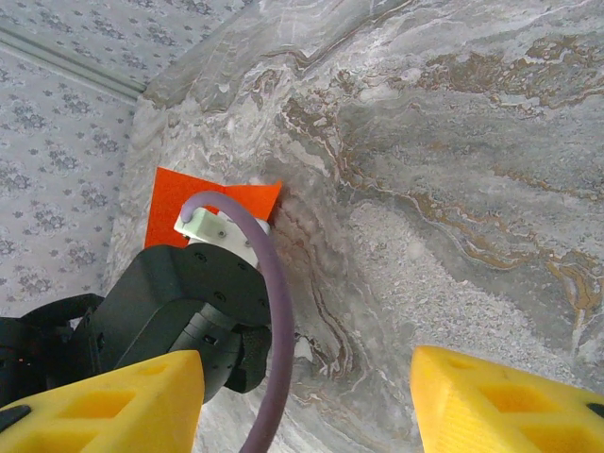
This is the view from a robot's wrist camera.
the orange paper at pixel [257, 197] along-axis offset from the jaw tips:
28 centimetres
